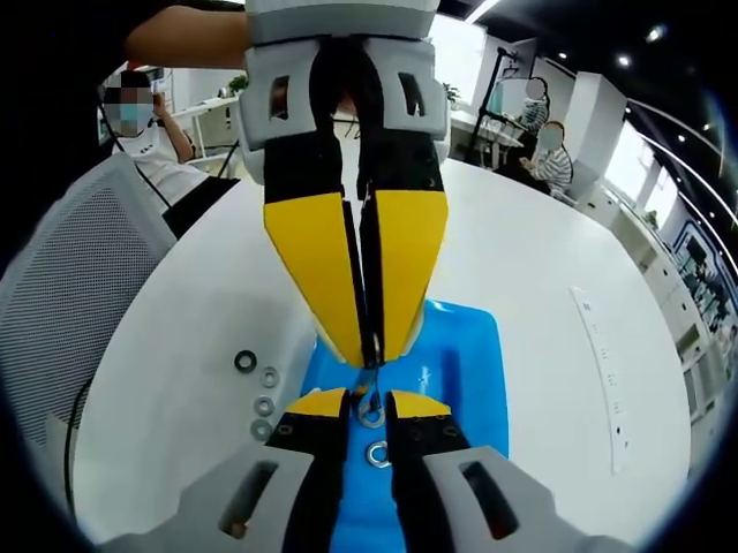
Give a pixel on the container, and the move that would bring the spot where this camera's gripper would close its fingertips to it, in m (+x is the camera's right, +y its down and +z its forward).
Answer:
(467, 369), offset (0.072, 0.007, 0.047)

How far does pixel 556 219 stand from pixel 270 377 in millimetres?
669

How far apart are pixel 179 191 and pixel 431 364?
855 millimetres

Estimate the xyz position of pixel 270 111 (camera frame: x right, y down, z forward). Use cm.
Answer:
(-3.3, -5.6, 6.1)

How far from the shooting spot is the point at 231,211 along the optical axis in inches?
11.79

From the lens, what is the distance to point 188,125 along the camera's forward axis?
183.7 centimetres

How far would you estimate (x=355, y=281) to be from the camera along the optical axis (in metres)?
0.062

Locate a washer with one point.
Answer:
[371,410]

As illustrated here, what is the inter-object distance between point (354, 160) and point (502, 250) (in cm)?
34.4

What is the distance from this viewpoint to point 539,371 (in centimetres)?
19.2

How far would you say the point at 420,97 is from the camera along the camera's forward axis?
0.067 m

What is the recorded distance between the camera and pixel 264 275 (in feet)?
0.753

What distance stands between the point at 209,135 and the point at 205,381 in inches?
154.66

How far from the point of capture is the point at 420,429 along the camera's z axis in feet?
0.241

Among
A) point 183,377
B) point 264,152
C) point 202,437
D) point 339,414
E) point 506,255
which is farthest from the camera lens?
point 506,255

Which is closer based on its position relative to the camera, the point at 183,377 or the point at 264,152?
the point at 264,152

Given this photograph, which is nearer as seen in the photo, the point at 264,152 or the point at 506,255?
the point at 264,152

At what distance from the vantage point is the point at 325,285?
0.197 ft

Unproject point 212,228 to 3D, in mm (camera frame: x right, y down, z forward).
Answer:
(-209, -70, 270)

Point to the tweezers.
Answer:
(367, 376)
